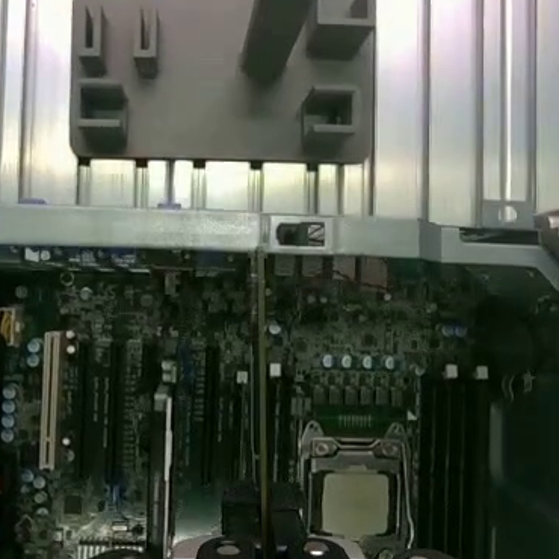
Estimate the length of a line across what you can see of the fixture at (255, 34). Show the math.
Actual size ≈ 19.5 cm
Endpoints: (73, 31), (372, 36)
Size in pixels = √((372 - 73)² + (36 - 31)²) = 299 px
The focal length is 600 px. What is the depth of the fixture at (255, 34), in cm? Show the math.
Distance = focal length × actual size / size in pixels = 600 × 19.5 / 299 = 39.1 cm
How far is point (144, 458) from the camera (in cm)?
38.7
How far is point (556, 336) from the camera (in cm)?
33.1
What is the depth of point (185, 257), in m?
0.284
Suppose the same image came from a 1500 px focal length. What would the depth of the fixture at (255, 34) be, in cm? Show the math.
Distance = focal length × actual size / size in pixels = 1500 × 19.5 / 299 = 97.8 cm
